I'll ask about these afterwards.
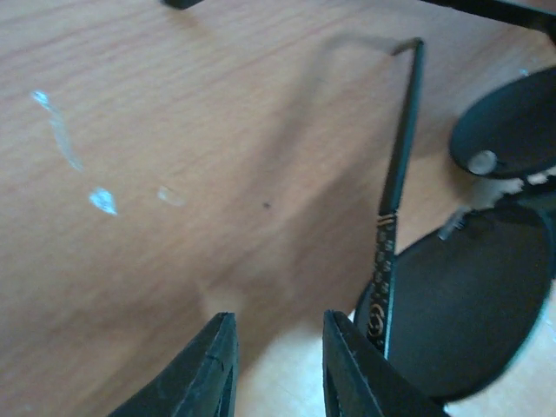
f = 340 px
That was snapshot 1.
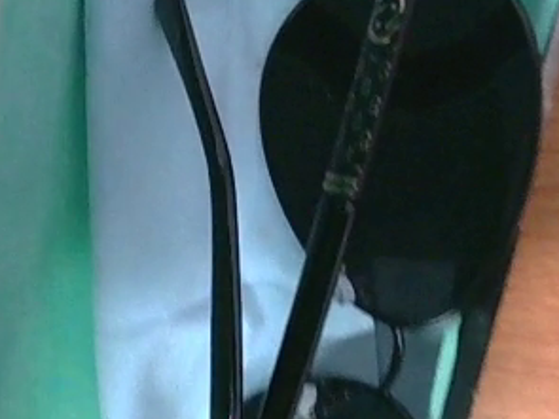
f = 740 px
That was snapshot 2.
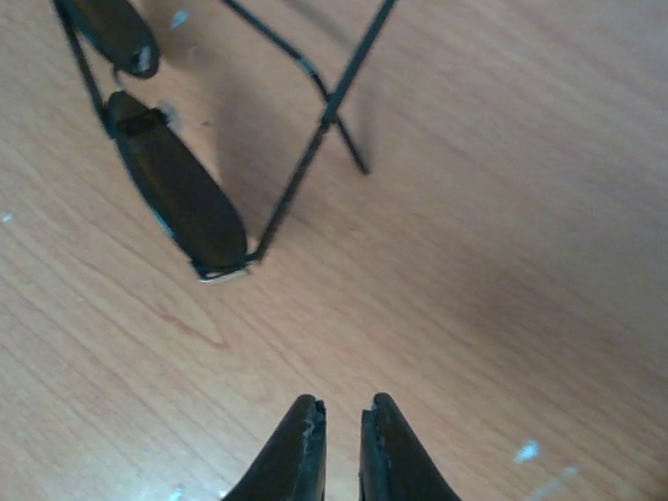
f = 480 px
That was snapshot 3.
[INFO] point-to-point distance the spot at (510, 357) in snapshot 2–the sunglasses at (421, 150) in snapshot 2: 0.047 m
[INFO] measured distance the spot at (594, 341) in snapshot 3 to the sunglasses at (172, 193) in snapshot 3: 0.138 m
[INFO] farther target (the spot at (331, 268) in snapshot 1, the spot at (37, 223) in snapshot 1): the spot at (331, 268) in snapshot 1
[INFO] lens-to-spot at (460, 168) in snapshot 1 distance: 0.150 m
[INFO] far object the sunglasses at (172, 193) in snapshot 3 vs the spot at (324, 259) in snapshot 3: the spot at (324, 259) in snapshot 3
